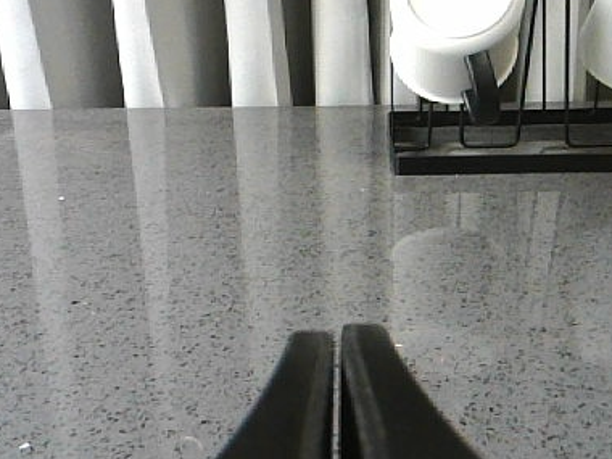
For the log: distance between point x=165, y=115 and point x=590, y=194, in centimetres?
about 41 centimetres

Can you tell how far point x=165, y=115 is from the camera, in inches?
about 30 inches

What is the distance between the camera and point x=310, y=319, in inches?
about 15 inches

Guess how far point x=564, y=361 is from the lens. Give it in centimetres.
about 34 centimetres

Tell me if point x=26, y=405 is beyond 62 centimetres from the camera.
no

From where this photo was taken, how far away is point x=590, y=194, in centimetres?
about 52 centimetres

